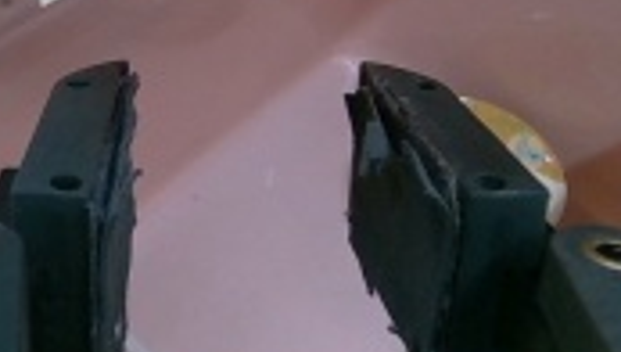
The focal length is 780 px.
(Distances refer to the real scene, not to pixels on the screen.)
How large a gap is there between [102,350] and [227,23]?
0.20 meters

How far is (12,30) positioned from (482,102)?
0.683 feet

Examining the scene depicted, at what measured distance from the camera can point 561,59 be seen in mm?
302

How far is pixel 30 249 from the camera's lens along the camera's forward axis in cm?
7.2

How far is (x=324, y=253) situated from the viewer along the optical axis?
12.03 inches

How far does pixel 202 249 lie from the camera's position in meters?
0.29

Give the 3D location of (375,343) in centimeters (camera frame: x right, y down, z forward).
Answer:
(2.1, 5.8, 29.0)

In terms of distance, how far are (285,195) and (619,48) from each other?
130mm

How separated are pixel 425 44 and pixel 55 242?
11.06 inches

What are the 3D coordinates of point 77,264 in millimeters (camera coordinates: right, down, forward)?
(-22, 8, 73)

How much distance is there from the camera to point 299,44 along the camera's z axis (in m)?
0.32

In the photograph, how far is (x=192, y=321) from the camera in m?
0.28

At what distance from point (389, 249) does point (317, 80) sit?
25.8cm

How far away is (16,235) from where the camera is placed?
6.9 centimetres

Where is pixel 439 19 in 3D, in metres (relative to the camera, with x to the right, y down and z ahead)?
(0.051, -0.064, 0.325)

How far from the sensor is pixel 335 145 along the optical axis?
1.097 ft

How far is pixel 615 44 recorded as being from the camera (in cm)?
28.6
